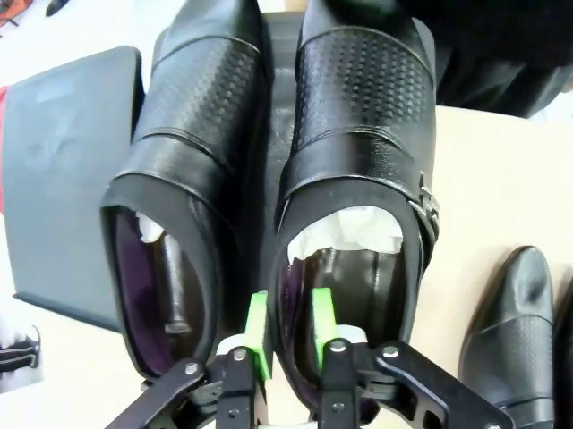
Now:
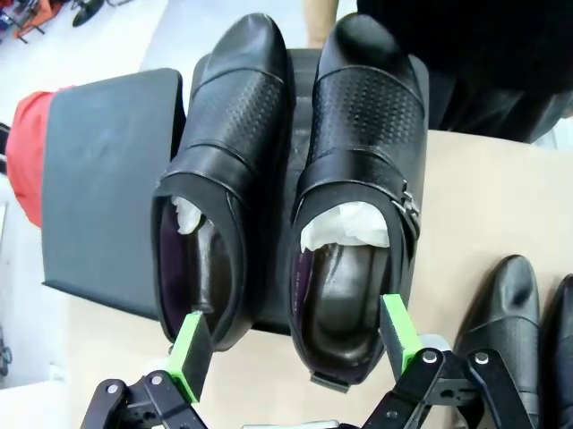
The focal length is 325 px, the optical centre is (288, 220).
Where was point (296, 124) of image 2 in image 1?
[276, 101]
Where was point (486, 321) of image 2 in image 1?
[498, 321]
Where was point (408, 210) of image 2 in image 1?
[428, 211]
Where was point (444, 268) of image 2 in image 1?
[451, 262]
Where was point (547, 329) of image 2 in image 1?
[560, 327]
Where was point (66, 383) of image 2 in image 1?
[50, 397]
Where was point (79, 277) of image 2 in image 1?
[46, 289]
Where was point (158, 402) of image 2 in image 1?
on the gripper
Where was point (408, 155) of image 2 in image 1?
[422, 137]
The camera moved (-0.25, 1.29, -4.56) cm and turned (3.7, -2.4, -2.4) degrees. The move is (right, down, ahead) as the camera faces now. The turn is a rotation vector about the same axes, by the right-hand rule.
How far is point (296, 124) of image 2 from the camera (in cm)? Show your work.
In image 1: (276, 101)
Lens distortion: too large to triangulate
Estimated depth ≈ 26.0 cm
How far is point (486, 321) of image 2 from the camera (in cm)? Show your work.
In image 1: (498, 321)
Lens distortion: too large to triangulate
Estimated depth ≈ 26.8 cm
